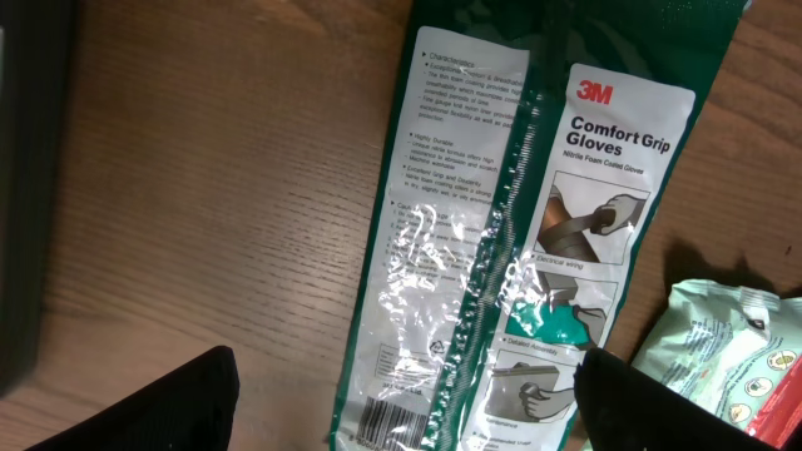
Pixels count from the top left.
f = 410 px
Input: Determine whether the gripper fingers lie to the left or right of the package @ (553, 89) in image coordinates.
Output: left
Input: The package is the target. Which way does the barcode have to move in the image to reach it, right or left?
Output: right
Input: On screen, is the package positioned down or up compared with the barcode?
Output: up
